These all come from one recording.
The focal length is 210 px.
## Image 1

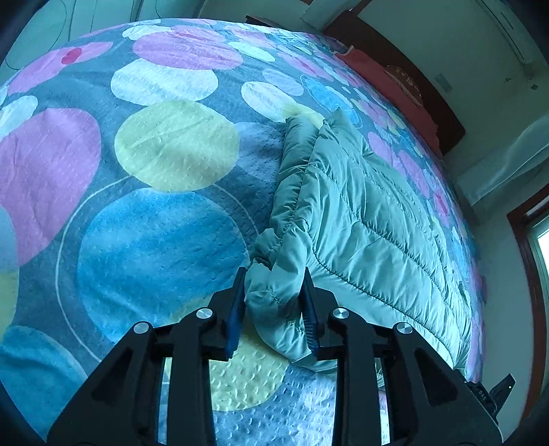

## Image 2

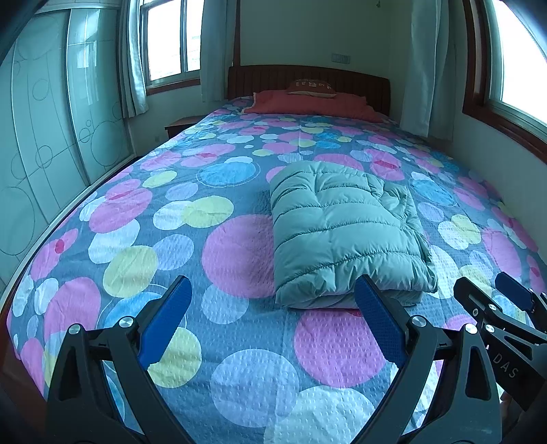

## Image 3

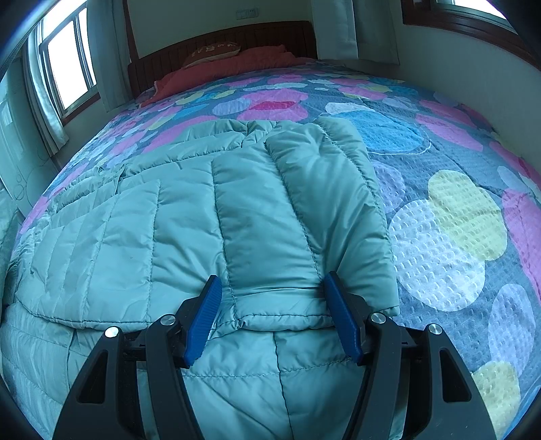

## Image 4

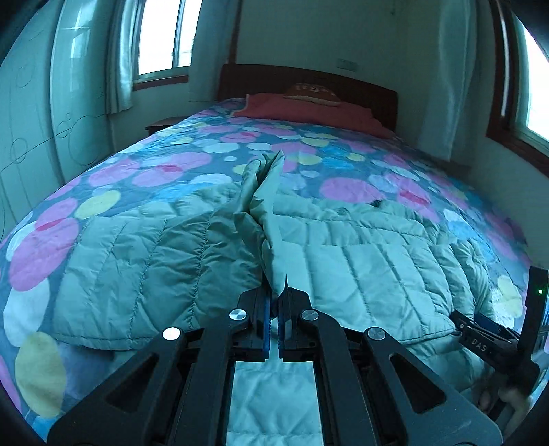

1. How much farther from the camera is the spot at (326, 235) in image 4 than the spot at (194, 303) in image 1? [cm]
14.0 cm
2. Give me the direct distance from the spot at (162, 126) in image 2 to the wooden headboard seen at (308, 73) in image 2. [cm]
157.3 cm
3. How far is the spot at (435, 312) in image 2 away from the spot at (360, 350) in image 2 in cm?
14.3 cm
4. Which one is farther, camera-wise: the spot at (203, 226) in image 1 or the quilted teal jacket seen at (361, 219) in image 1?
The quilted teal jacket seen at (361, 219) in image 1
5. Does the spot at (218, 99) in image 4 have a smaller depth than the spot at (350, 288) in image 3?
No
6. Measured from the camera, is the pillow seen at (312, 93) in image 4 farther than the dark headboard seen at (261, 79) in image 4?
No
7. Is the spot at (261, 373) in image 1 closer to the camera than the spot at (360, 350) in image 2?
Yes
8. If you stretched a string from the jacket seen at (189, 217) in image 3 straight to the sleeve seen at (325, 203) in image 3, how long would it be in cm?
8.9 cm
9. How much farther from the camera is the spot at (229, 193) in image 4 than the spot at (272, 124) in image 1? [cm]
8.9 cm
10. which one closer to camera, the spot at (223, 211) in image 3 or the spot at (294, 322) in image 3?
The spot at (294, 322) in image 3
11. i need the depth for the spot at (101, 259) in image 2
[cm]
27.9 cm
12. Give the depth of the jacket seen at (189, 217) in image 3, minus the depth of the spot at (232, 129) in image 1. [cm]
-4.8 cm
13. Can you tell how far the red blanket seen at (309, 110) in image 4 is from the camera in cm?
112.0 cm
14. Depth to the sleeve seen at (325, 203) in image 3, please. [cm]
12.0 cm
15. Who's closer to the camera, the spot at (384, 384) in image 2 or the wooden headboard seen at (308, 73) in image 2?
The spot at (384, 384) in image 2
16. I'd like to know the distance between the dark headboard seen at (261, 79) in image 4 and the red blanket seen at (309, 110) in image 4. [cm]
58.2 cm
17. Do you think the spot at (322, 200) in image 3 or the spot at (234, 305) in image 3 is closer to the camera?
The spot at (234, 305) in image 3
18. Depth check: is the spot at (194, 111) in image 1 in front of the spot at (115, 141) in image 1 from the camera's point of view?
No
